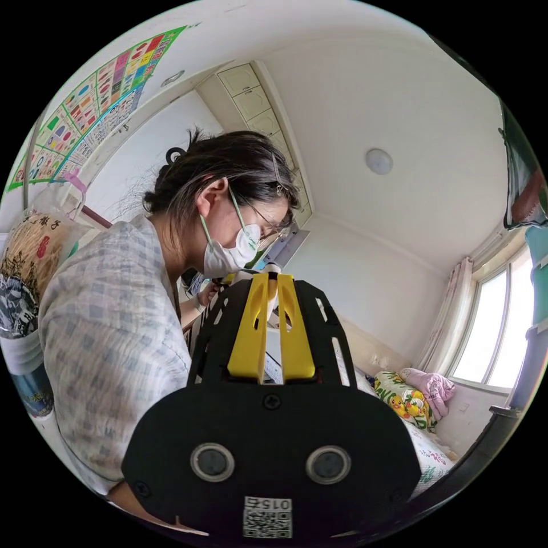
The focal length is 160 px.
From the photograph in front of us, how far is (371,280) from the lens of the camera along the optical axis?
3.13 m

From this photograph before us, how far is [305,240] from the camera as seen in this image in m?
4.05

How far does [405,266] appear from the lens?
290.7cm

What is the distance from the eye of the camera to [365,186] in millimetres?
2577

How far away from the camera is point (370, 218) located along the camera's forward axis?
10.215 feet

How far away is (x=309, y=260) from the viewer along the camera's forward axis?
12.535 feet

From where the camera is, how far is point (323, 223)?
4099mm

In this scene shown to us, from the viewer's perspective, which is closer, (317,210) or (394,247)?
(394,247)

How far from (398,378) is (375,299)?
66.22 inches

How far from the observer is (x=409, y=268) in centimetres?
286.5

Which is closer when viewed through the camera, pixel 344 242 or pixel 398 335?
pixel 398 335

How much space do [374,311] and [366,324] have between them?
318 mm

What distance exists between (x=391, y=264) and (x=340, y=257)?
4.028 feet

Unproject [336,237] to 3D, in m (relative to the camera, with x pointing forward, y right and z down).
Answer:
(3.818, 1.618, -1.024)

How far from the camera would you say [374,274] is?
3.15 m

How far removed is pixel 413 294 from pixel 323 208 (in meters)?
3.06

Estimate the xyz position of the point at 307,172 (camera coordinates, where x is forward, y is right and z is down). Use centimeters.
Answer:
(329.1, 83.9, -247.0)

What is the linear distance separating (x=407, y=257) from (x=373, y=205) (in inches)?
56.90

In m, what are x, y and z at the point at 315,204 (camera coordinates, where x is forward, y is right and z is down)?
(4.087, 1.182, -2.005)

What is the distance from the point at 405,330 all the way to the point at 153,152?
5.49 meters

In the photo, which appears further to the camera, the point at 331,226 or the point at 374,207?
the point at 331,226
